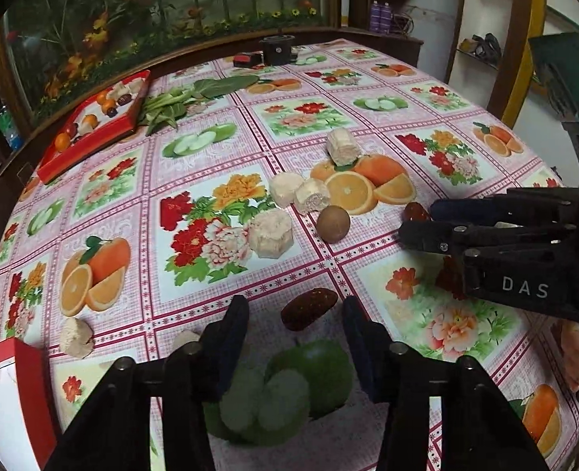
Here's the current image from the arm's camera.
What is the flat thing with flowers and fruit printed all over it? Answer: A tablecloth
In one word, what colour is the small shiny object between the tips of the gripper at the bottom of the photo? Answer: Brown
When you look at this photo, can you tell me which of the two, the spot at (297, 66) or the brown round fruit @ (333, 224), is positioned farther away from the camera that took it? Answer in JSON. Answer: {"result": "spot at (297, 66)"}
Which has the larger depth value, the spot at (413, 183) or the spot at (384, 312)? Answer in JSON. Answer: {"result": "spot at (413, 183)"}
The spot at (146, 366) further away than the spot at (368, 107)? Answer in JSON. Answer: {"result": false}
Are the camera and the dark red date @ (309, 313) more than 9.8 inches apart? Answer in JSON. Answer: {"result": false}
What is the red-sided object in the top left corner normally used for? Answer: Holding or carrying small items
